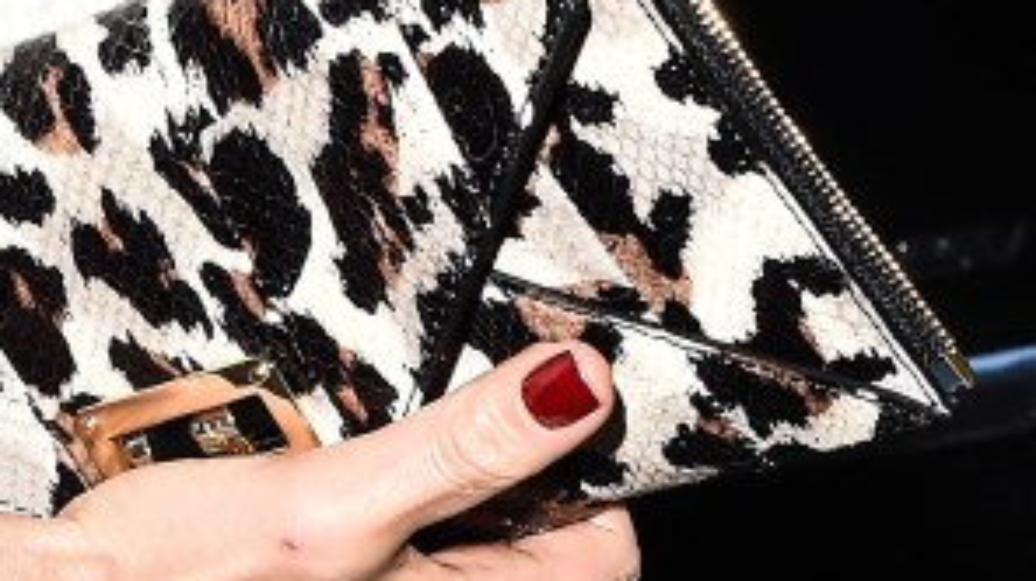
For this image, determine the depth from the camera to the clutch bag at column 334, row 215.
0.928 m
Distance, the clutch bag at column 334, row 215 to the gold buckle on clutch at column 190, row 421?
0.062 m
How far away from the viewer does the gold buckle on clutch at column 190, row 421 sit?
0.968 m
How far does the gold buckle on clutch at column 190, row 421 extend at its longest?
0.048 m
